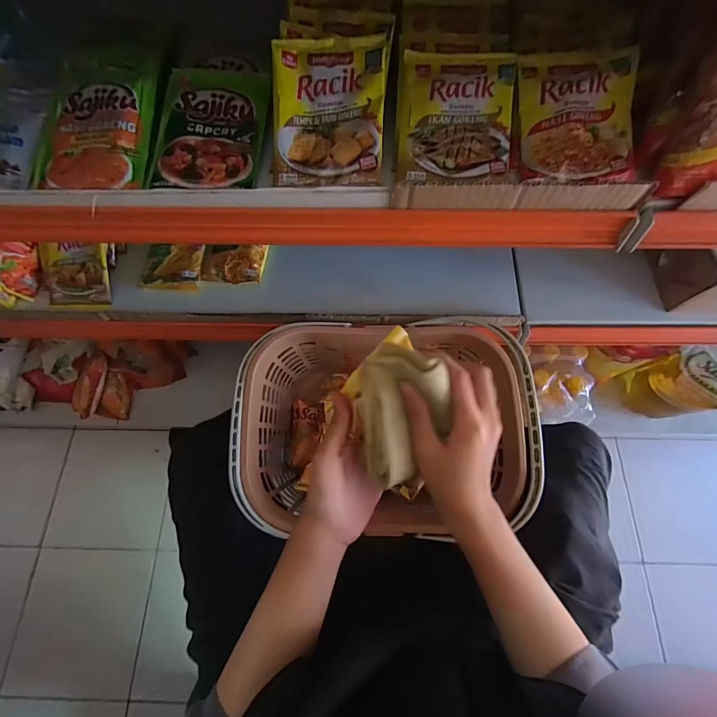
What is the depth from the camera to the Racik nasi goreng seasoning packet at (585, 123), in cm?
31.2
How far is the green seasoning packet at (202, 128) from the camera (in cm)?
33.8
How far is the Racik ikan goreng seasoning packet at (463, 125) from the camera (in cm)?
32.1
